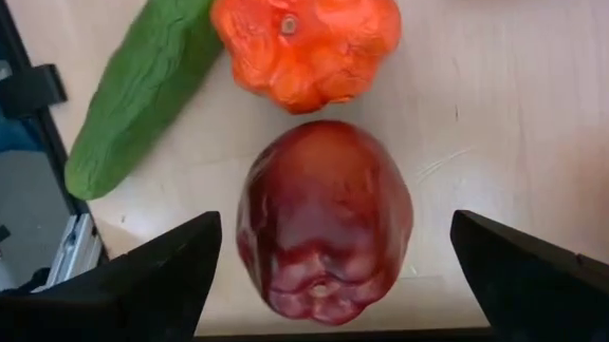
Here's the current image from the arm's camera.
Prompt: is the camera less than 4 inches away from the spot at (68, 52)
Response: No

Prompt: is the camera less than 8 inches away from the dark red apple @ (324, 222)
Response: Yes

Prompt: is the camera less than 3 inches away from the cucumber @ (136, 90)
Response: No

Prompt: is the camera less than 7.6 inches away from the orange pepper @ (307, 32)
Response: Yes

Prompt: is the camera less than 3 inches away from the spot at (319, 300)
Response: No

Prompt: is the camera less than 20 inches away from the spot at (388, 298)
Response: Yes

